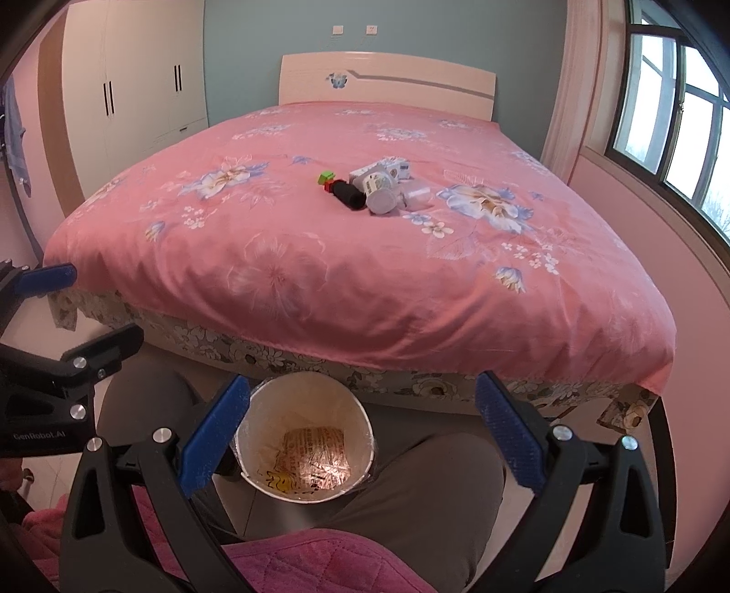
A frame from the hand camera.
the point at (485, 107) or the point at (468, 325) in front: point at (468, 325)
the point at (306, 199) depth (cm): 48
the point at (305, 200) distance from viewpoint (cm): 48
farther from lens, the point at (444, 521) or the point at (404, 413): point at (404, 413)
depth reading for the point at (468, 365) (cm): 39
